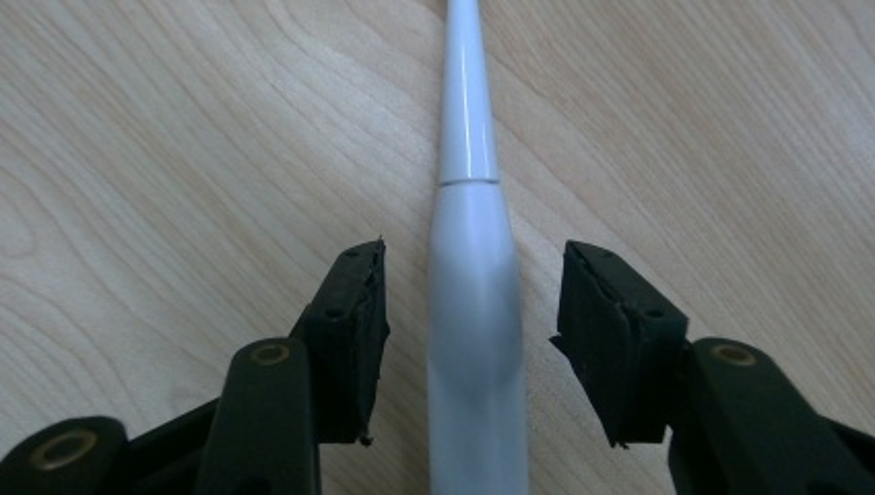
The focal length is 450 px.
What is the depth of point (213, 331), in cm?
12.0
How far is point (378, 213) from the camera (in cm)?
12.4
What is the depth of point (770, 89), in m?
0.133
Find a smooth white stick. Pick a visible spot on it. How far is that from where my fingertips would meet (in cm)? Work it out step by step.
Where the fingertips would meet: at (472, 273), depth: about 11.2 cm
Smooth white stick: at (477, 442), depth: about 9.1 cm
Forward = object depth - fingertip depth = 9.1 - 11.2 = -2.1 cm
Right of the fingertips: about -0.1 cm
Down from the fingertips: about 3.3 cm
Distance = sqrt(forward^2 + right^2 + down^2) = sqrt((-2.1)^2 + (-0.1)^2 + 3.3^2) = 3.9 cm
